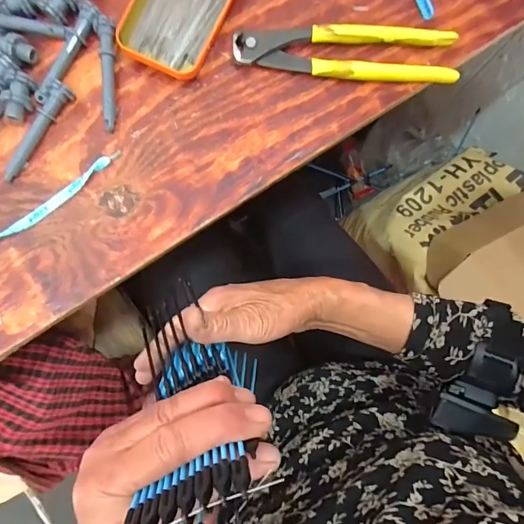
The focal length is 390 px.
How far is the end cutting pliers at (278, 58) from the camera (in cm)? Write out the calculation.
Edges: (234, 60), (456, 69)
Physical span across the line of sight ≈ 20.2 cm
Span in the image = √((456 − 234)² + (69 − 60)²) = 222 px
Depth = focal length × physical span ÷ span in the image = 390 × 20.2 ÷ 222 = 35.5 cm
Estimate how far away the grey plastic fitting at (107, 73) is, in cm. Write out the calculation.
Edges: (104, 14), (108, 131)
Physical span across the line of sight ≈ 10.1 cm
Span in the image = √((108 − 104)² + (131 − 14)²) = 117 px
Depth = focal length × physical span ÷ span in the image = 390 × 10.1 ÷ 117 = 33.7 cm
